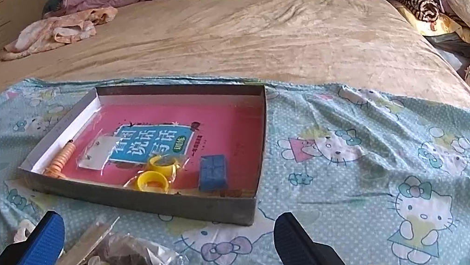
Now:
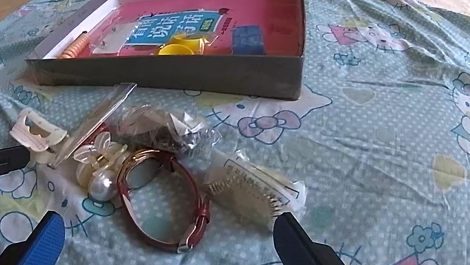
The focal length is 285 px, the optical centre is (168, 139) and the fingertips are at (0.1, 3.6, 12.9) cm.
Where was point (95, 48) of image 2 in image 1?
[81, 162]
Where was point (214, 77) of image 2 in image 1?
[183, 208]
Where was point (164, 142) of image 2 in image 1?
out of view
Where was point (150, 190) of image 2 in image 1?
out of view
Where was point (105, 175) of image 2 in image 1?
out of view
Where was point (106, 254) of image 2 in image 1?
out of view
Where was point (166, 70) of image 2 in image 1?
[143, 201]
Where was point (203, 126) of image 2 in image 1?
[172, 259]
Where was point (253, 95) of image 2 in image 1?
[215, 221]
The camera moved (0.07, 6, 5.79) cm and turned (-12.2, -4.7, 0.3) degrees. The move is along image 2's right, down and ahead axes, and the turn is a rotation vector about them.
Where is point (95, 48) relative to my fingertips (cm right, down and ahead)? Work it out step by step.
In image 1: (81, 162)
Lens distortion: too large to triangulate
Depth by eye ≈ 32.9 cm
Right of the camera ≈ -9.0 cm
Down from the camera ≈ -11.0 cm
Offset = (right, down, depth) - fingertips = (-9.0, -11.0, 32.9) - (0.1, 3.6, 12.9) = (-9.1, -14.6, 20.0) cm
Between the fingers? no
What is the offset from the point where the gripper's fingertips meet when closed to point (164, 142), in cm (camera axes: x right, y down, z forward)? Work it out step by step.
In image 1: out of view, so can't triangulate
Depth by eye ≈ 19.0 cm
Right of the camera = (x - centre x) · depth / focal length = (164 - 168) · 19.0 / 285 = -0.3 cm
Down from the camera = (y - centre y) · depth / focal length = (142 - 139) · 19.0 / 285 = 0.2 cm
Offset = (right, down, depth) - fingertips = (-0.3, 0.2, 19.0) - (0.1, 3.6, 12.9) = (-0.4, -3.4, 6.1) cm
Between the fingers? no
